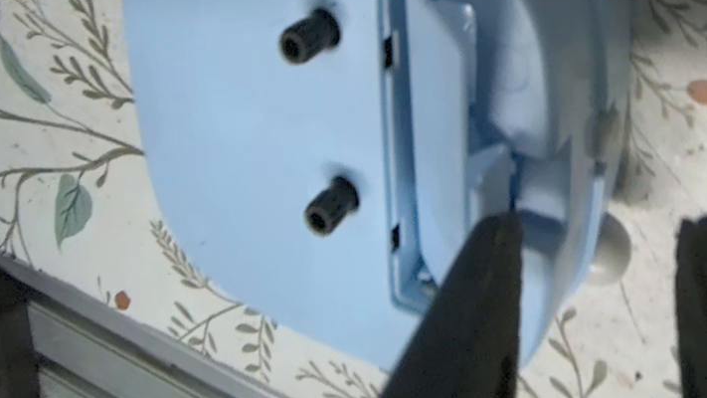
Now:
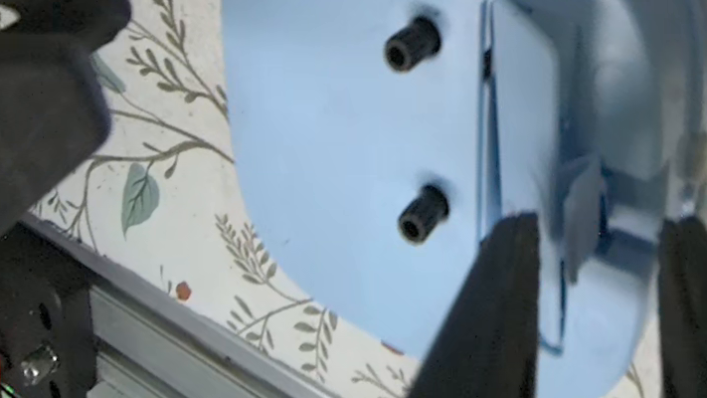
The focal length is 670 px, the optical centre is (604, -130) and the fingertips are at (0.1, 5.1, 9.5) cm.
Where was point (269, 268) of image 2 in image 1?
[208, 271]
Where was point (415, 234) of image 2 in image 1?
[321, 225]
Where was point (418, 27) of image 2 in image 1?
[315, 18]
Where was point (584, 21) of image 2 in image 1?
[489, 6]
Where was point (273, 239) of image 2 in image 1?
[188, 240]
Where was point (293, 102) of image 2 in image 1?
[198, 100]
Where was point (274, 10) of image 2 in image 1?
[172, 7]
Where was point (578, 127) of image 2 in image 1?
[487, 112]
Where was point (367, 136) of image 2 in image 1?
[271, 130]
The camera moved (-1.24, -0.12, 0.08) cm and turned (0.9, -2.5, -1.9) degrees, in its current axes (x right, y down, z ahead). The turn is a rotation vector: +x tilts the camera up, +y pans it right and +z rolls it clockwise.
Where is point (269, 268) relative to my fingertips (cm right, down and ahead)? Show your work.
Same point in image 1: (208, 271)
Lens distortion: small
Without the rotation = (208, 271) rotated by (-0.9, 2.5, 1.9) degrees = (230, 263)
Shift in x = 230 - 269 = -39 px
Pixels from centre = 230 - 604 = -374 px
Depth = (focal length × move right - pixels from centre × move ahead) / shift = (670 × (-1.24) - (-374) × 0.08) / (-39) = (-830.8 - (-29.92)) / (-39) = -800.88 / (-39) = 20.5 cm
Right of the camera ≈ -10.2 cm
Down from the camera ≈ 11.4 cm
Offset = (right, down, depth) - fingertips = (-10.2, 11.4, 20.5) - (0.1, 5.1, 9.5) = (-10.3, 6.3, 11.0) cm
Between the fingers? no
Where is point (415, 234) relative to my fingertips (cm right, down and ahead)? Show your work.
Same point in image 1: (321, 225)
Lens distortion: small
Without the rotation = (321, 225) rotated by (-0.9, 2.5, 1.9) degrees = (341, 223)
Shift in x = 341 - 415 = -74 px
Pixels from centre = 341 - 604 = -263 px
Depth = (focal length × move right - pixels from centre × move ahead) / shift = (670 × (-1.24) - (-263) × 0.08) / (-74) = (-830.8 - (-21.04)) / (-74) = -809.76 / (-74) = 10.9 cm
Right of the camera ≈ -3.1 cm
Down from the camera ≈ 5.5 cm
Offset = (right, down, depth) - fingertips = (-3.1, 5.5, 10.9) - (0.1, 5.1, 9.5) = (-3.2, 0.4, 1.4) cm
Between the fingers? maybe
